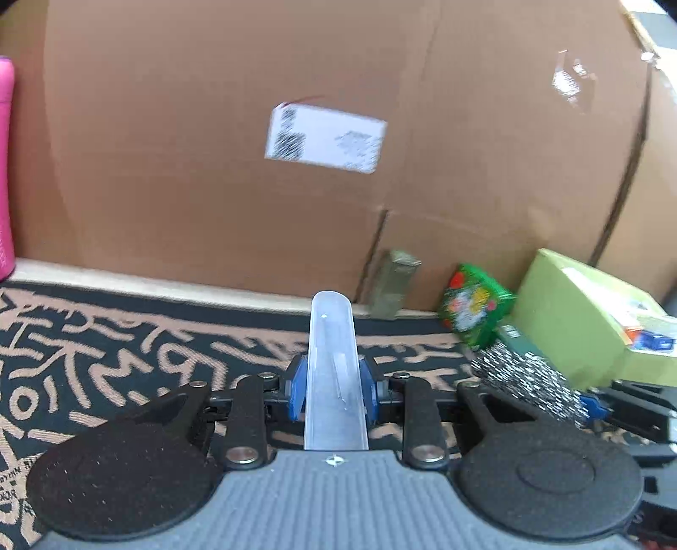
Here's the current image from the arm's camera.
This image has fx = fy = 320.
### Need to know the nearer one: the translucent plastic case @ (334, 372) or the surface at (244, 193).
the translucent plastic case @ (334, 372)

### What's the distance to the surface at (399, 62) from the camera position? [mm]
about 183 millimeters

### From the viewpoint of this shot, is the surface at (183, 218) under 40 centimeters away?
yes

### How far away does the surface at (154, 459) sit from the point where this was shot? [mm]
about 53 millimeters

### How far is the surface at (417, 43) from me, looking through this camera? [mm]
about 175 millimeters

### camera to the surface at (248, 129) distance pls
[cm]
about 19.7 centimeters

